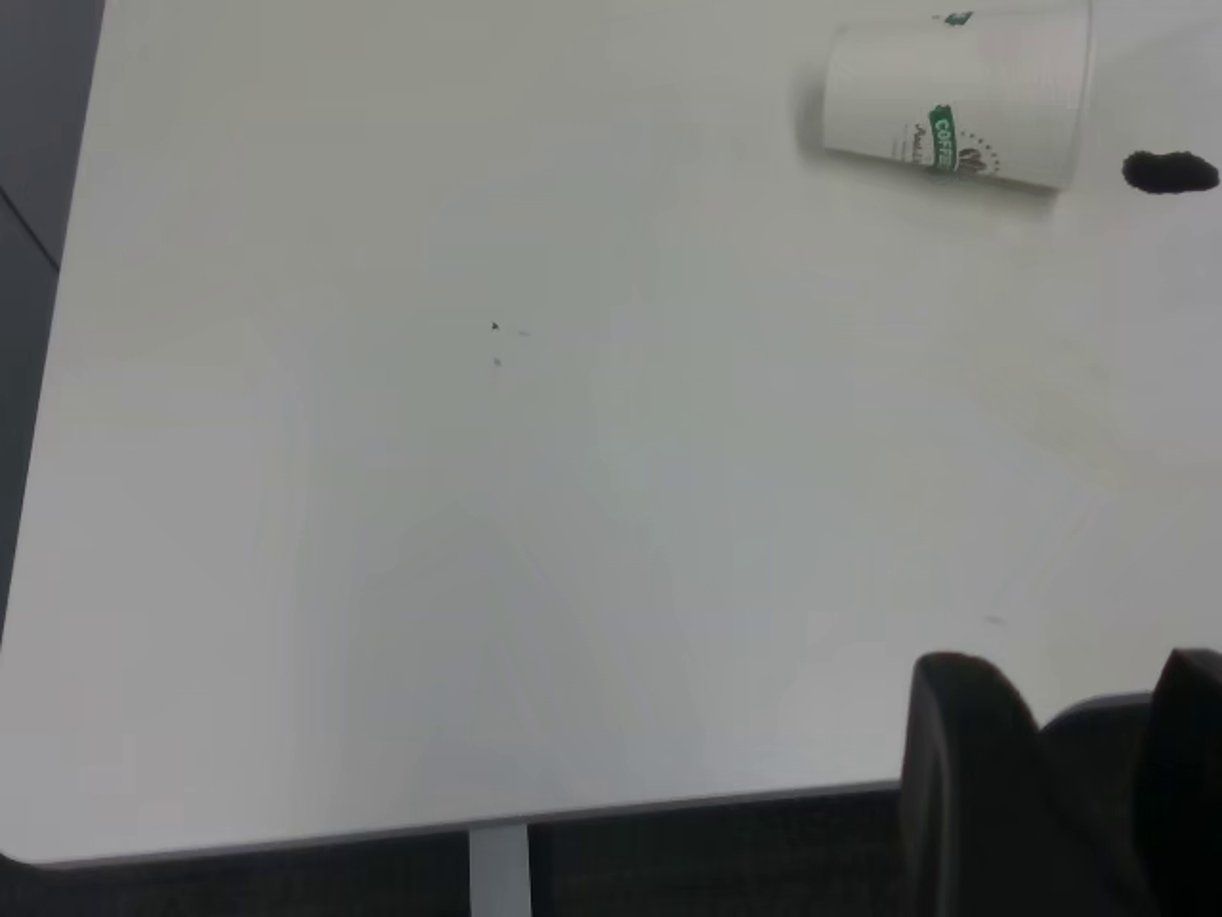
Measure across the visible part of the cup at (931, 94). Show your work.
Actual size ≈ 12.1 cm
Edge pixels: (821, 94), (1085, 94)
Size in pixels = 1085 - 821 = 264 px
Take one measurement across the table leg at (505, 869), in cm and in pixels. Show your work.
Actual size ≈ 5.8 cm
Edge pixels: (471, 871), (530, 869)
Size in pixels = √((530 - 471)² + (871 - 869)²) = 59 px
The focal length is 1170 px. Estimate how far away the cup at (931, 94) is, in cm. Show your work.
Distance from the camera = focal length × actual size / size in pixels = 1170 × 12.1 / 264 = 53.6 cm
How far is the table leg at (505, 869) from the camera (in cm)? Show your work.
Distance from the camera = focal length × actual size / size in pixels = 1170 × 5.8 / 59 = 115.0 cm
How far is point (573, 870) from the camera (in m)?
1.204
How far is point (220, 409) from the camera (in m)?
0.551
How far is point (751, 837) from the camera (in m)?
1.210
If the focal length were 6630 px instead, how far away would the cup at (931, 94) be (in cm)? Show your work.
Distance from the camera = focal length × actual size / size in pixels = 6630 × 12.1 / 264 = 303.9 cm
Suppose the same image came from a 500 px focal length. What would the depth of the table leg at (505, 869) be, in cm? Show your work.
Distance from the camera = focal length × actual size / size in pixels = 500 × 5.8 / 59 = 49.2 cm
